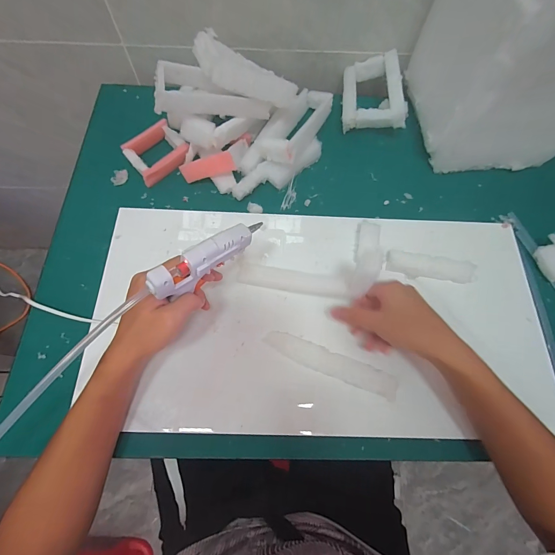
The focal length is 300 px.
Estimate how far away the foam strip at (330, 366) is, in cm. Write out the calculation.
Edges: (265, 337), (396, 390)
Physical size ≈ 17.6 cm
Size in pixels = √((396 − 265)² + (390 − 337)²) = 141 px
Distance from the camera = focal length × physical size / size in pixels = 300 × 17.6 / 141 = 37.4 cm
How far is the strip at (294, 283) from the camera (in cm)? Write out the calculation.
Edges: (238, 273), (349, 290)
Physical size ≈ 15.6 cm
Size in pixels = √((349 − 238)² + (290 − 273)²) = 112 px
Distance from the camera = focal length × physical size / size in pixels = 300 × 15.6 / 112 = 41.8 cm
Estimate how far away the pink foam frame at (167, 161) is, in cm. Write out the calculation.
Edges: (142, 178), (188, 144)
Physical size ≈ 9.1 cm
Size in pixels = √((188 − 142)² + (178 − 144)²) = 57 px
Distance from the camera = focal length × physical size / size in pixels = 300 × 9.1 / 57 = 47.9 cm
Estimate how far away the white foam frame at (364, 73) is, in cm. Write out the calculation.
Edges: (393, 49), (393, 128)
Physical size ≈ 13.7 cm
Size in pixels = 128 − 49 = 79 px
Distance from the camera = focal length × physical size / size in pixels = 300 × 13.7 / 79 = 52.0 cm
